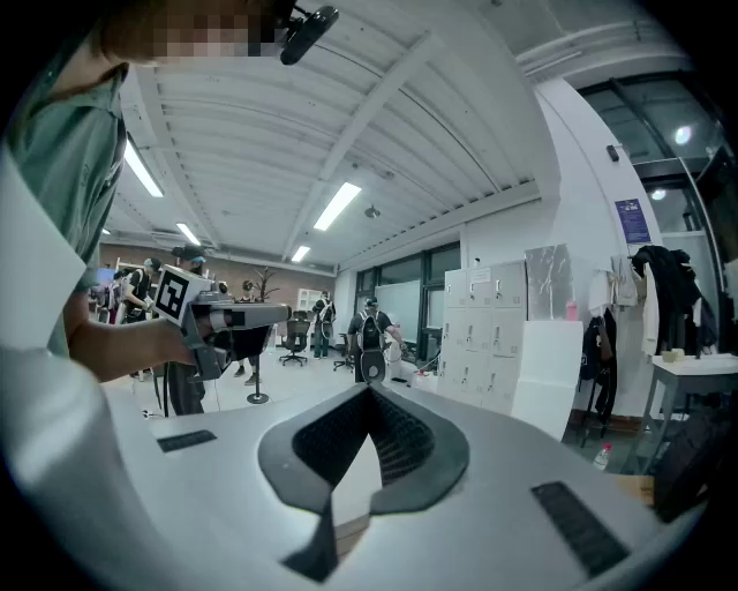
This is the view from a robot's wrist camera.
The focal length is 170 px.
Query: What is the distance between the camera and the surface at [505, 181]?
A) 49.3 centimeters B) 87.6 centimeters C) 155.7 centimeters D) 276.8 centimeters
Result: C
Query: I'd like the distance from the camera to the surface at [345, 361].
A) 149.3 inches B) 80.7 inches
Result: A
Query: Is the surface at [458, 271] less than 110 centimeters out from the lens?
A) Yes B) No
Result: B
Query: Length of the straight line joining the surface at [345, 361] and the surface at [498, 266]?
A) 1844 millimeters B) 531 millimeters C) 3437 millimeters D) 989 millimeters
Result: C
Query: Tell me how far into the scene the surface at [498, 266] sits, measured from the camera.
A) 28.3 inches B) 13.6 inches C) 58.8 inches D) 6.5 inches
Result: C
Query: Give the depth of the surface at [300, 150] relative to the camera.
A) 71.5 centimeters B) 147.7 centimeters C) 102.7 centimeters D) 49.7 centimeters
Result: B
